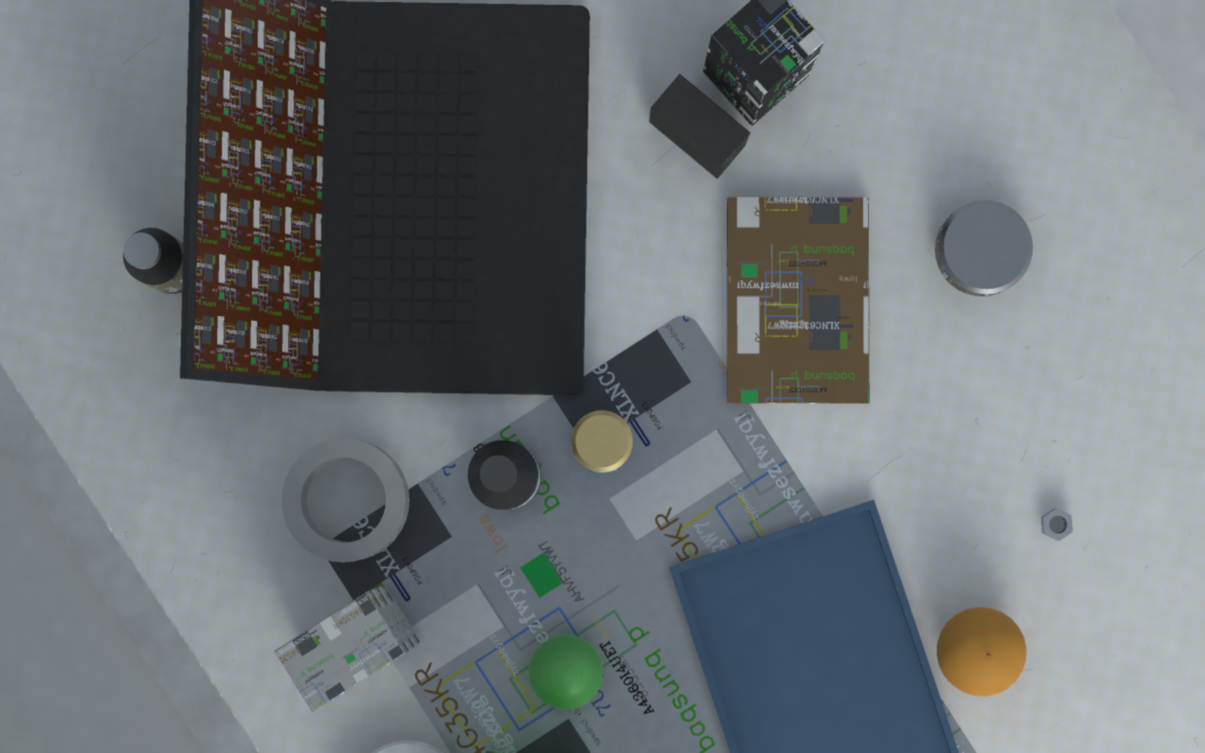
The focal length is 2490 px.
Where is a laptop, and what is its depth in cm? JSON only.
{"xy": [386, 196], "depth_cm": 226.7}
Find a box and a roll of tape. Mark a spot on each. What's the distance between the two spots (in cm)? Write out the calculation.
Box: pixel (347, 647), depth ≈ 208.5 cm
Roll of tape: pixel (299, 495), depth ≈ 221.8 cm
Gap in the image plane ≈ 13.3 cm
Depth gap = 221.8 - 208.5 = 13.3 cm
Straight-line distance = sqrt(gap in the image plane^2 + depth gap^2) = sqrt(13.3^2 + 13.3^2) = 18.8 cm
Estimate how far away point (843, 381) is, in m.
2.259
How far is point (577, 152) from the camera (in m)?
2.269
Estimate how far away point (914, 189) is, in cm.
228.0
